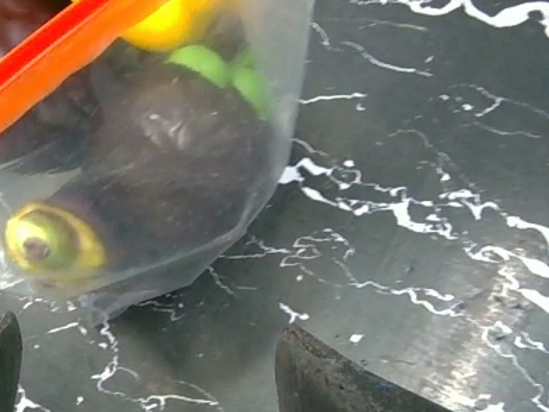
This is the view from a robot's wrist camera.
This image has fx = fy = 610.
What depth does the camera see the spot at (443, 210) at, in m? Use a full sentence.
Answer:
From where the picture was taken, the spot at (443, 210) is about 0.351 m away.
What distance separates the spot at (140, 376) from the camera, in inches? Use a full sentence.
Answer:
From where the picture was taken, the spot at (140, 376) is about 12.4 in away.
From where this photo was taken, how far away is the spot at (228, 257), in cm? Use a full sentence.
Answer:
The spot at (228, 257) has a depth from the camera of 33.9 cm.
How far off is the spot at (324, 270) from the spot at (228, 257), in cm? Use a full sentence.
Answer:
The vector from the spot at (228, 257) to the spot at (324, 270) has a length of 5.3 cm.
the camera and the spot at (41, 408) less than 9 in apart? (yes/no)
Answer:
no
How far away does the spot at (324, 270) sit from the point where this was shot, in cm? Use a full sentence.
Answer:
From where the picture was taken, the spot at (324, 270) is about 33.8 cm away.
